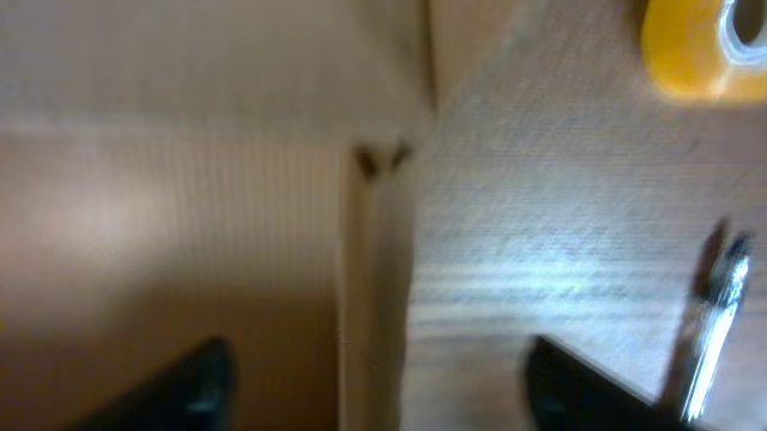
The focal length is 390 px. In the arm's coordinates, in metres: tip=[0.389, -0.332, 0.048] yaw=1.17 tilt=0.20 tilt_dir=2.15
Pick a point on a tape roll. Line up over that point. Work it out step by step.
Tape roll: at (704, 35)
Spot straight below the gripper: (365, 264)
Error right in the picture ≈ 0.101 m
Error up in the picture ≈ 0.081 m
Picture right, in the arm's axes = (cos(yaw), sin(yaw)) = (cos(1.17), sin(1.17)) = (0.390, 0.921)
Picture up, in the arm's axes = (-sin(yaw), cos(yaw)) = (-0.921, 0.390)
Move = error right * picture right + error up * picture up = 0.101 * (0.390, 0.921) + 0.081 * (-0.921, 0.390) = (-0.035, 0.125) m
New position = tip + move = (0.389, -0.332) + (-0.035, 0.125) = (0.354, -0.207) m
Distance to move = sqrt((-0.035)^2 + 0.125^2) = 0.130 m
Lined up already (within 0.02 m)? 0.130 >= 0.02, so no
